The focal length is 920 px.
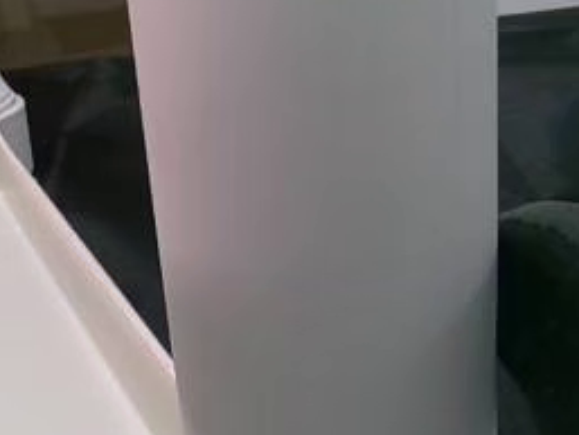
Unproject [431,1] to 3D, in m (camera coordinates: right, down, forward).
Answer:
(0.011, -0.018, 0.077)

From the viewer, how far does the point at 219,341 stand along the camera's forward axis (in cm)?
8.8

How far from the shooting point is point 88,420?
0.756 feet

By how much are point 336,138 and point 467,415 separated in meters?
0.033

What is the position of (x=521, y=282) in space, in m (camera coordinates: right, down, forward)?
(0.022, 0.006, 0.096)

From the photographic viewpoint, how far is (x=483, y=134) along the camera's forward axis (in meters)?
0.085

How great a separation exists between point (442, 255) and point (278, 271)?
0.049 feet

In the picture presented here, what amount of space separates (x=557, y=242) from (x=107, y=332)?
0.581 ft

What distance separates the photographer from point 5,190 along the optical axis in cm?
37.2

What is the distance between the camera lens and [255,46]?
7.5cm

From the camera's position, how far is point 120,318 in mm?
237

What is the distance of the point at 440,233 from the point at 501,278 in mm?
18

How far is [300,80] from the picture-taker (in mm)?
75

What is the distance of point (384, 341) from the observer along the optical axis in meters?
0.084

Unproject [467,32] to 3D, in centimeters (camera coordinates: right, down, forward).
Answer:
(1.5, -1.6, 8.1)

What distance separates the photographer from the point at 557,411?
0.300 ft
